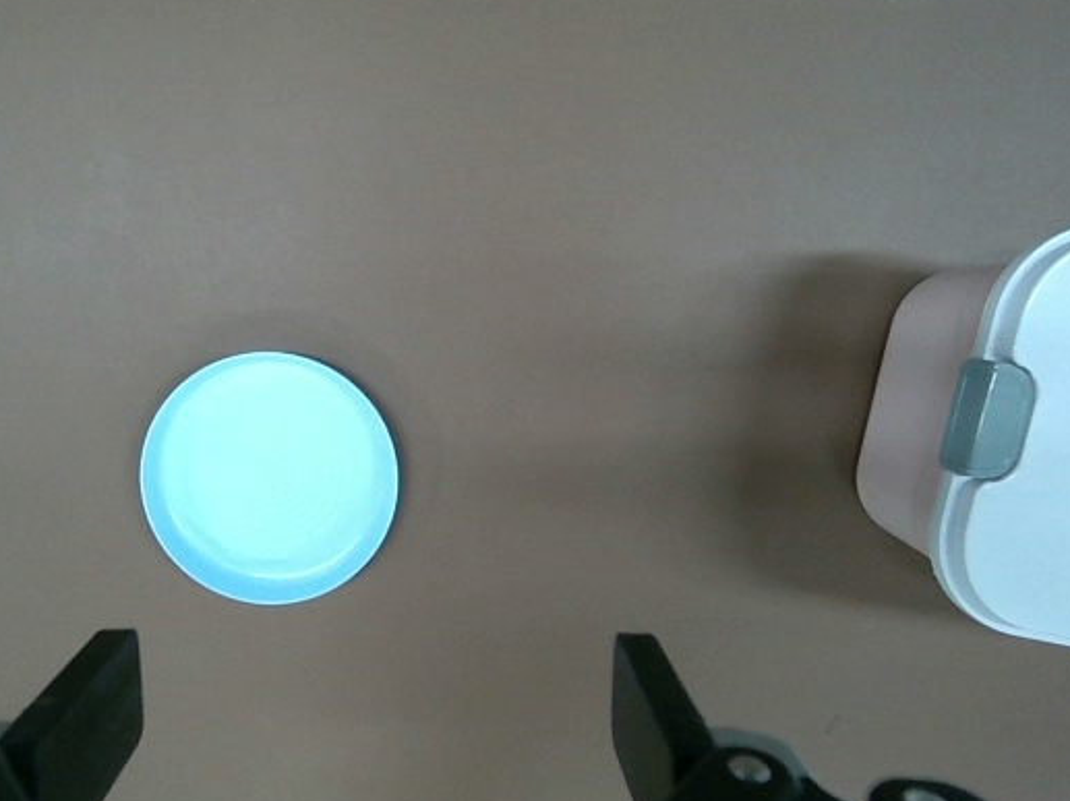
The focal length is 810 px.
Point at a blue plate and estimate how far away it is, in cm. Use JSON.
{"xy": [272, 479], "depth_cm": 59.4}
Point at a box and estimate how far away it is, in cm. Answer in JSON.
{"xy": [1011, 468], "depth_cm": 44.1}
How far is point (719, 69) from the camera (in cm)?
56.5
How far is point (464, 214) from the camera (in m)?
0.58
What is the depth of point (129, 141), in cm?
57.0
